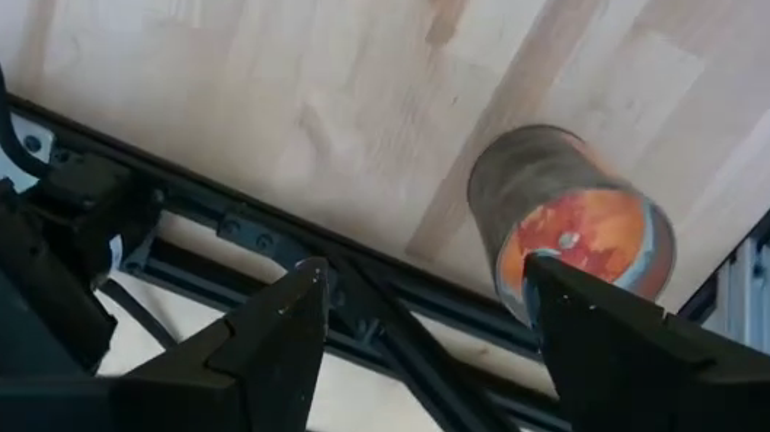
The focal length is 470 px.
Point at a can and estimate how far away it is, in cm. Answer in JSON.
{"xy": [555, 205], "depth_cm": 19.6}
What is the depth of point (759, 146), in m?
0.267
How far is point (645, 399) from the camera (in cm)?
6.5
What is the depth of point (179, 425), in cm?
4.5
